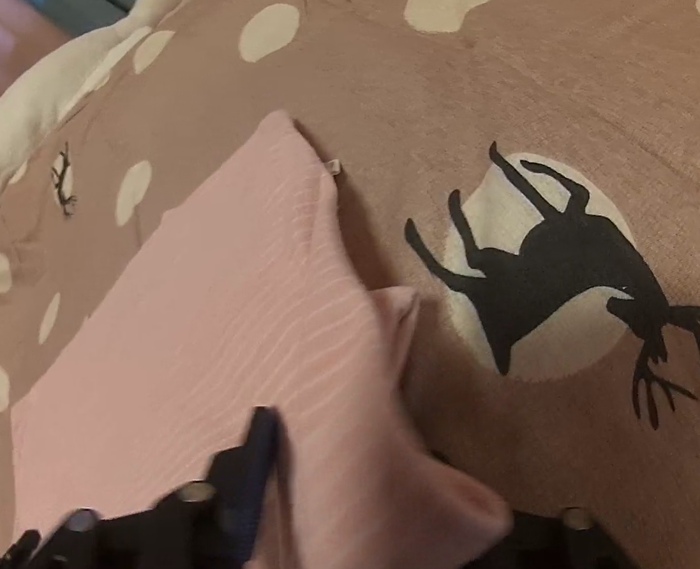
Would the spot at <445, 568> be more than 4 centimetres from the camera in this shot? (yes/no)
Yes.

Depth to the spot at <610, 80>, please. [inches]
Roughly 5 inches.

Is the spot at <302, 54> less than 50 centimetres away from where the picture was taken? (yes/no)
Yes.

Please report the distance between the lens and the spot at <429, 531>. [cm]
Roughly 7 centimetres.

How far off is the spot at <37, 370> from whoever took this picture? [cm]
Roughly 35 centimetres.

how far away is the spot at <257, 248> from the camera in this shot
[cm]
Roughly 16 centimetres.

